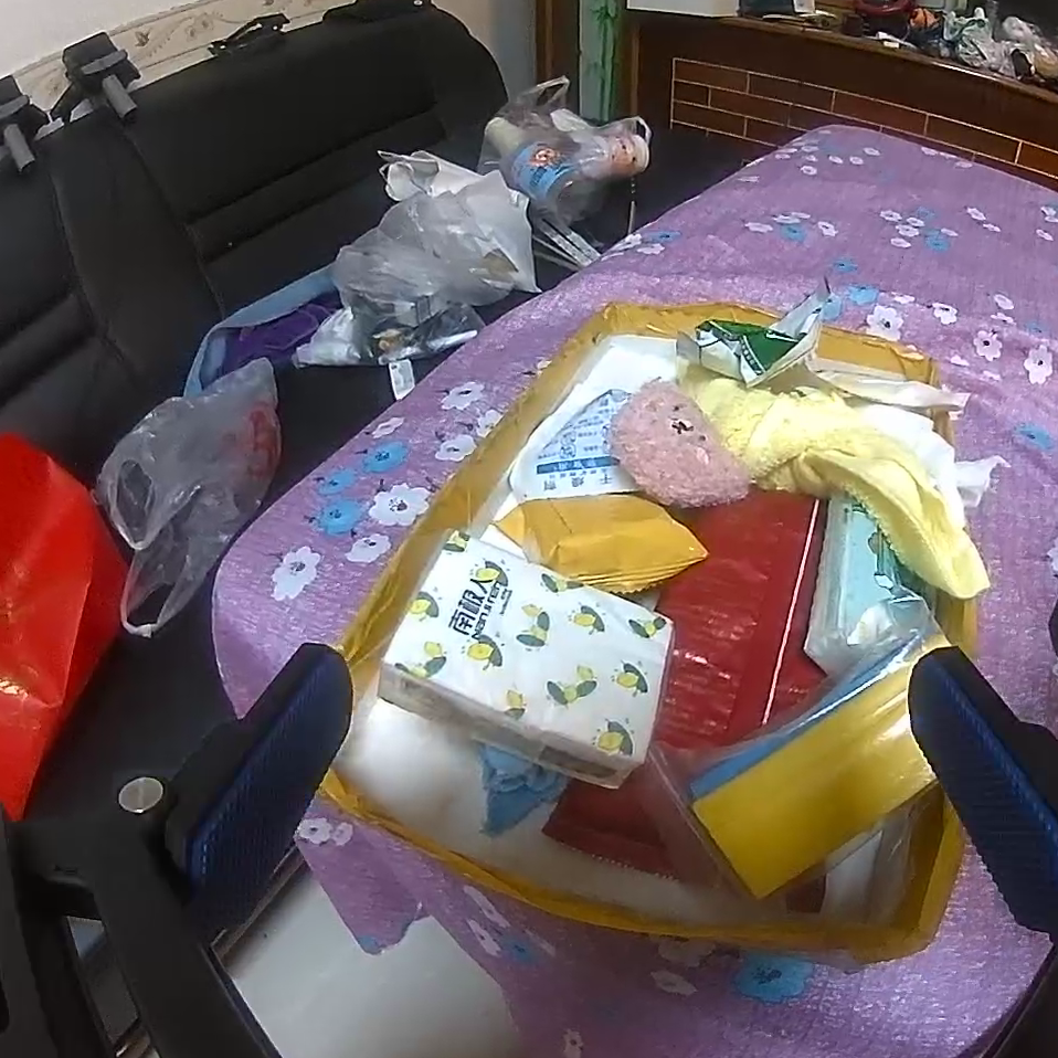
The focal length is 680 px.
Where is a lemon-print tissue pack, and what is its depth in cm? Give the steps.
Location: (551, 668)
Edge pixels: (408, 610), (656, 712)
Apparent size = √((656 − 408)² + (712 − 610)²) = 268 px
Physical size ≈ 7.2 cm
Distance from the camera = focal length × physical size / apparent size = 680 × 7.2 / 268 = 18.3 cm
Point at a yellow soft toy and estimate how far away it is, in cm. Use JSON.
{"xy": [803, 440], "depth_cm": 26.0}
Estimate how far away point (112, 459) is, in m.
0.589
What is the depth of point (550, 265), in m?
1.174
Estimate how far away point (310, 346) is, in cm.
92.7
